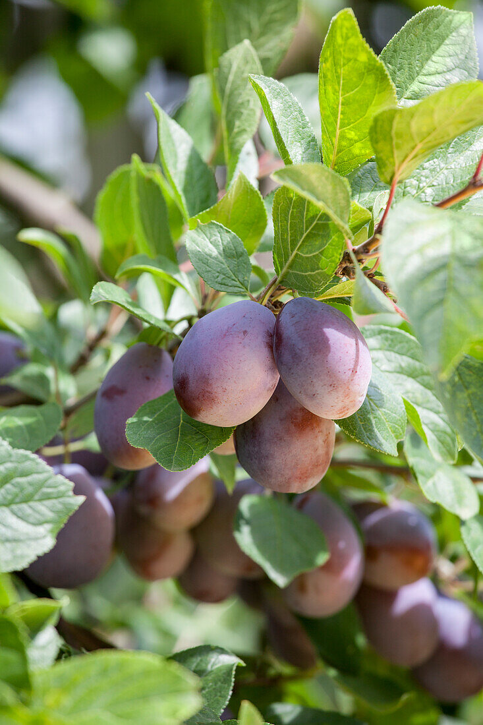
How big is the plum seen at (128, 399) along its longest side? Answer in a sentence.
The longest measurement of the plum seen at (128, 399) is around 4.9 cm.
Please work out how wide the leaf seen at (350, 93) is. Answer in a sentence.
To grasp the leaf seen at (350, 93), the gripper must open about 2.6 cm.
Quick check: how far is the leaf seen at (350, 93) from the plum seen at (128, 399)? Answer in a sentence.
As the crow flies, the leaf seen at (350, 93) to the plum seen at (128, 399) is 14.4 cm.
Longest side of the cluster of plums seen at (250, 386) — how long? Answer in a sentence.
The estimate for the length of the cluster of plums seen at (250, 386) is 9.2 cm.
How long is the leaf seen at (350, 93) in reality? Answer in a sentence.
Measured end to end, the leaf seen at (350, 93) is approximately 5.6 cm.
